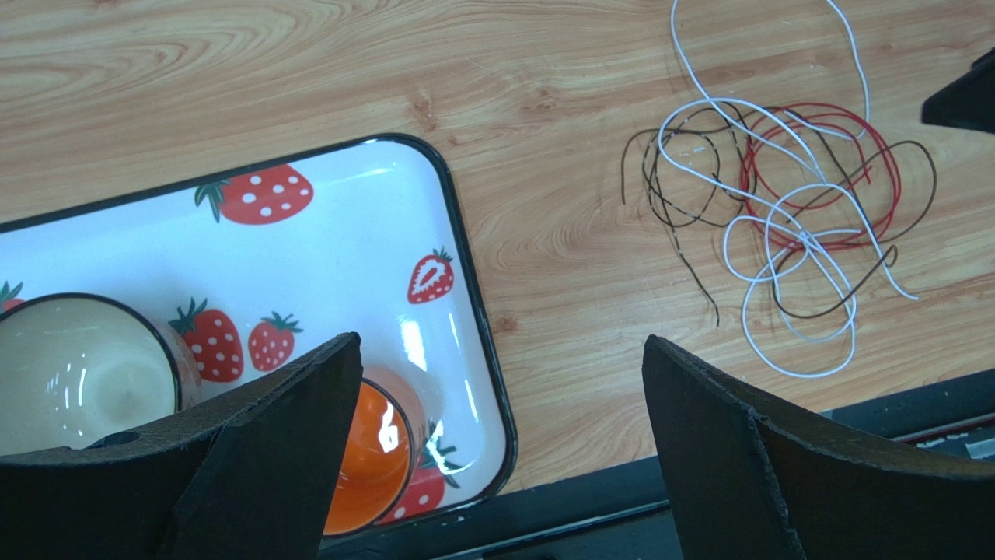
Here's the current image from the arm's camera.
Operator: Tell me how much farther the gripper must advance to line up with the strawberry tray at (461,250). Use centimetres. No need to be exact. Just the number.
Robot: 16
Operator: Tell me whether the jaws would still fall short of the cream bowl at (71,368) once pushed 10 centimetres along their axis.
Robot: Nope.
Operator: Give me the side offset to the cream bowl at (71,368), measured from the fingertips. Use centimetres. No need to be exact. Just the number. Count right as positive.
Robot: -28
Operator: Which side would I find the strawberry tray at (461,250) on relative to my fingers, left or right?
Robot: left
